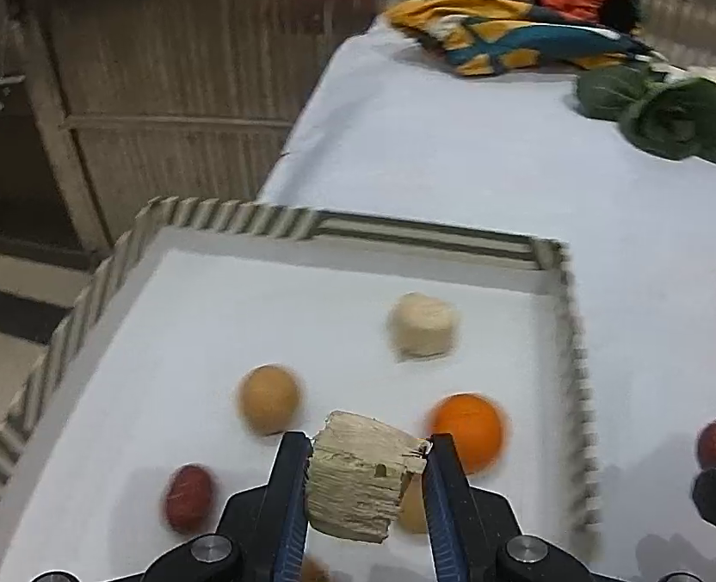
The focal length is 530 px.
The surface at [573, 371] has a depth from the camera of 20.4 centimetres.
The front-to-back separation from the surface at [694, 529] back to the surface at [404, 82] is 30.2 centimetres.
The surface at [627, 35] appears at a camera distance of 49.4 centimetres.
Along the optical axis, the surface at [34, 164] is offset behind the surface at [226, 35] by 44.2 centimetres.
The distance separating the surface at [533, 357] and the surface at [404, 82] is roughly 33.2 centimetres.
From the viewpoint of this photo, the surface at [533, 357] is 24.5 centimetres away.
